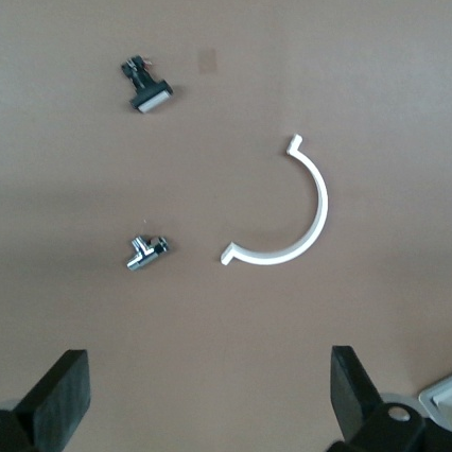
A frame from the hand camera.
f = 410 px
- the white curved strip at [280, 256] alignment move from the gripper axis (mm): right 67 / down 44
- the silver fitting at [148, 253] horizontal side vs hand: left
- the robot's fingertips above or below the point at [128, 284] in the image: below
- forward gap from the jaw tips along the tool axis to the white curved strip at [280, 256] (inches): 15.0
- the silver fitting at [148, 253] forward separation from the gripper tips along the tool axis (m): 0.369
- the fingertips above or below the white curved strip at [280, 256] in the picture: below
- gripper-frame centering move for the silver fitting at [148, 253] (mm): left 107 / down 37
